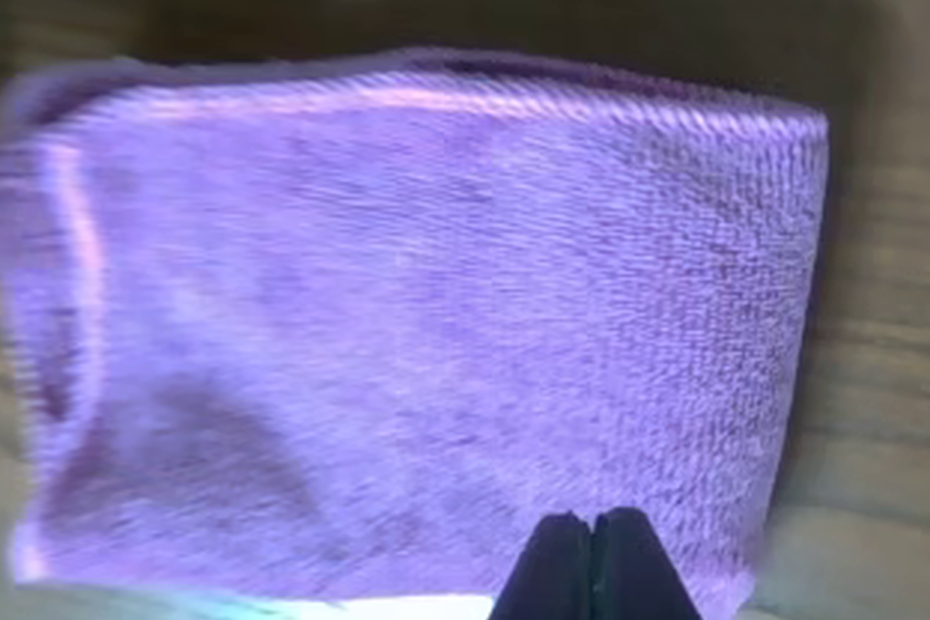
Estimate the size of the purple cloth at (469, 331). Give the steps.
Real size ≈ 15.3 cm
Edge pixels: (2, 300), (796, 353)
Apparent size = sqrt((796 - 2)^2 + (353 - 300)^2) = 796 px
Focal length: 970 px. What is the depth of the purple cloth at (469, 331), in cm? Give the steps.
Depth = focal length * real size / apparent size = 970 * 15.3 / 796 = 18.6 cm
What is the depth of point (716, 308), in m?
0.168
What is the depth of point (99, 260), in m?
0.186
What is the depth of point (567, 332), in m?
0.174
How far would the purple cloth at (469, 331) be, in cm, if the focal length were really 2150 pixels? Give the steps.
Depth = focal length * real size / apparent size = 2150 * 15.3 / 796 = 41.3 cm
